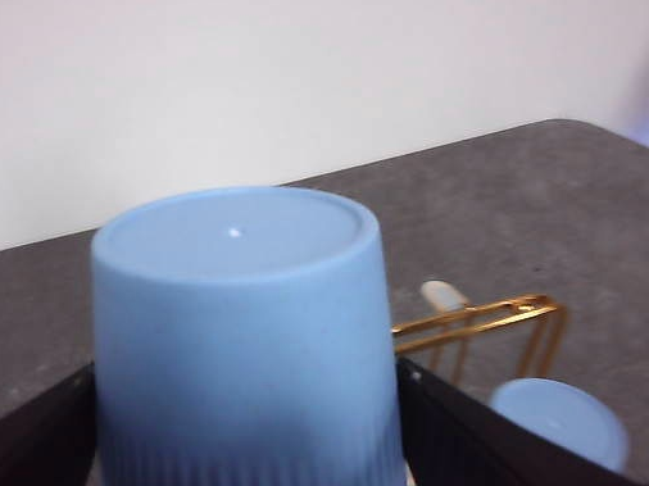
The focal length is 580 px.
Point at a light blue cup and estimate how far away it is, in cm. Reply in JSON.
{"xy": [252, 435], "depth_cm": 9.7}
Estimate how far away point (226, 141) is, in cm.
69.1
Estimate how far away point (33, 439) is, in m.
0.096
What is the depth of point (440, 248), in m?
0.656
